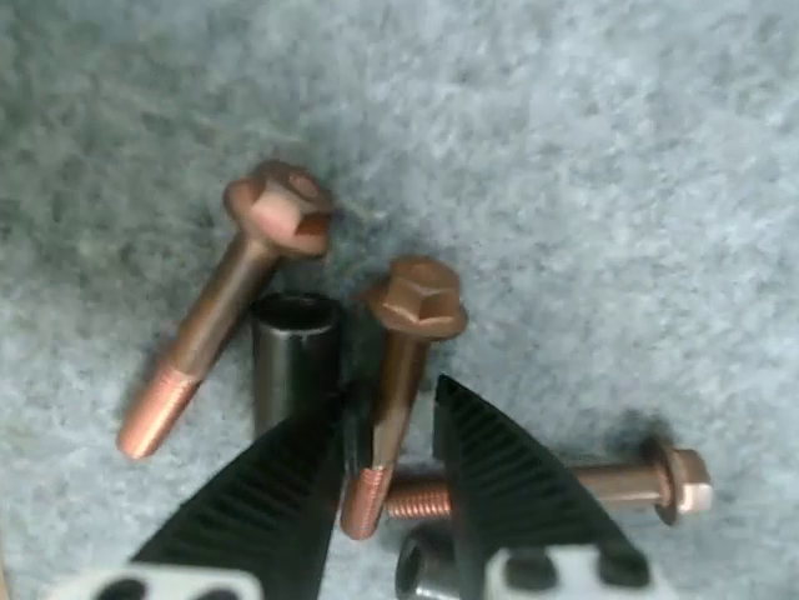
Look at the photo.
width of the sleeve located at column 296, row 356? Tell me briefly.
It's about 0.017 m across.
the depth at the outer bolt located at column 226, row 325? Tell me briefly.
I'd say 0.111 m.
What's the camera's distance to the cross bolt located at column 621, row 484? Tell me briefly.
Maybe 0.132 m.
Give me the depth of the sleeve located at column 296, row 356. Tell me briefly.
Estimated at 0.107 m.
